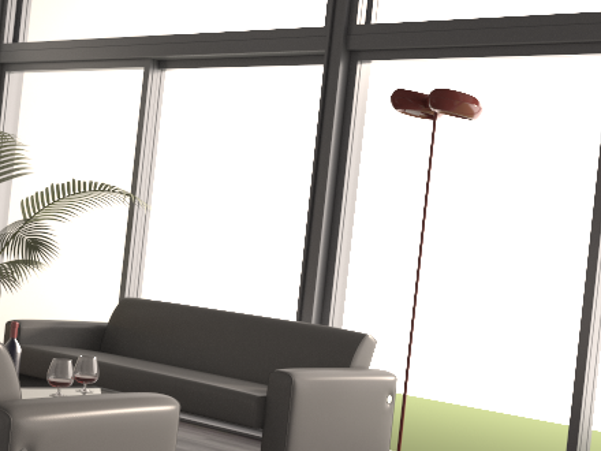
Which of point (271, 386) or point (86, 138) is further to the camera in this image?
point (86, 138)

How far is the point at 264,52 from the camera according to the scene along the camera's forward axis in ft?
23.3

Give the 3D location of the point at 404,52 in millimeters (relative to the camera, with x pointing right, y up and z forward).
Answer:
(559, 924, 6532)

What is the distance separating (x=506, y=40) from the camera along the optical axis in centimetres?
609

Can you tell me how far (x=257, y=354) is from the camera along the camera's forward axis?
20.6 ft

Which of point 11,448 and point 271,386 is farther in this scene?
point 271,386

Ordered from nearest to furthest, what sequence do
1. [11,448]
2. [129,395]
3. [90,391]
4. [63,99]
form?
1. [11,448]
2. [129,395]
3. [90,391]
4. [63,99]

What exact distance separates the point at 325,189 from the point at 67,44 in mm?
2562

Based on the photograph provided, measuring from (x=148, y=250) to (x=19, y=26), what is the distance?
2.26 meters

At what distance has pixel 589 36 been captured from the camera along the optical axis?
5.80 metres

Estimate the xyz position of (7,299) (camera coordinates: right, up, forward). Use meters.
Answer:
(-2.21, -0.56, 9.07)

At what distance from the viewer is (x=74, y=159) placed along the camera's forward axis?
949 centimetres

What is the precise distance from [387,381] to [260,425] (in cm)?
78

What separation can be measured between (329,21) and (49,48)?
249 cm

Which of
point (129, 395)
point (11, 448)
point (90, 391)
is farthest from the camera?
point (90, 391)

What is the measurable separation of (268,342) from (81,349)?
1.21 meters

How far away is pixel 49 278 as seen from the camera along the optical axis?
9.37m

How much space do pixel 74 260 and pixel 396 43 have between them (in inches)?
158

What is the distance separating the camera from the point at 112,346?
6943 mm

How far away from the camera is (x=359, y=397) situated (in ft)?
18.7

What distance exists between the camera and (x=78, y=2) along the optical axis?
942 cm

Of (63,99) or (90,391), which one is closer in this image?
(90,391)

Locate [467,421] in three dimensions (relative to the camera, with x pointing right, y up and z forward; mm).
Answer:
(1220, -1432, 8818)
